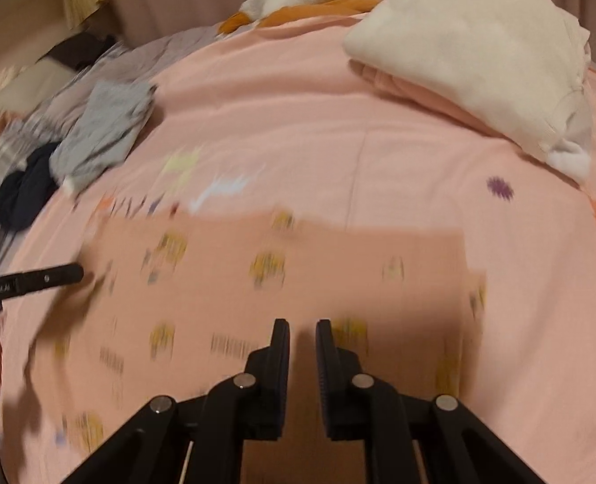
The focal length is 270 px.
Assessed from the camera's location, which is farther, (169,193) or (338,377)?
(169,193)

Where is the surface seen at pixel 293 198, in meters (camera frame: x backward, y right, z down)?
(-0.221, -0.004, -0.036)

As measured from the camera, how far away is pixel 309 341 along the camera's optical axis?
0.143m

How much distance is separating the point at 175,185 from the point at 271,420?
280mm

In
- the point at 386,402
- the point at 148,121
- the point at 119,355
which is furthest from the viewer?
the point at 148,121

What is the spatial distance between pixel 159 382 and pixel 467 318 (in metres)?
0.193

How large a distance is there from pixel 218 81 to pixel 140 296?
1.130 ft

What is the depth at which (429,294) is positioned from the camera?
5.43 inches

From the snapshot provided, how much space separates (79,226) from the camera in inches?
12.51

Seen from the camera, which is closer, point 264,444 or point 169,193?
point 264,444

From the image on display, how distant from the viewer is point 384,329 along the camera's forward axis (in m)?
0.135

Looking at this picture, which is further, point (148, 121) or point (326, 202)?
point (148, 121)

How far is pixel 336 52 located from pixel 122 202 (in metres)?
0.345

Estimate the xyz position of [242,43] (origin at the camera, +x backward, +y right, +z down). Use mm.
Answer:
(-359, -93, -332)

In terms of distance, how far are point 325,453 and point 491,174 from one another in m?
0.235

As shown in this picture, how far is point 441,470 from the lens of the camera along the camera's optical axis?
4.3 cm

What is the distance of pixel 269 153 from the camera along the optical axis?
0.269 m

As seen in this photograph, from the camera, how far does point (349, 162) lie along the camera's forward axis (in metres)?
0.231

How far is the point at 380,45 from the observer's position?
0.736 feet

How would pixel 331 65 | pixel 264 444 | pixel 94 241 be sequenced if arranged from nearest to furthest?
1. pixel 264 444
2. pixel 94 241
3. pixel 331 65

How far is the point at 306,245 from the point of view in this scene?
0.185 m

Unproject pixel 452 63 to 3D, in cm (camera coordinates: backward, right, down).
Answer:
(-18.7, 14.4, -17.4)

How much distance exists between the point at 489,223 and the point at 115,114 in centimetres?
60.2
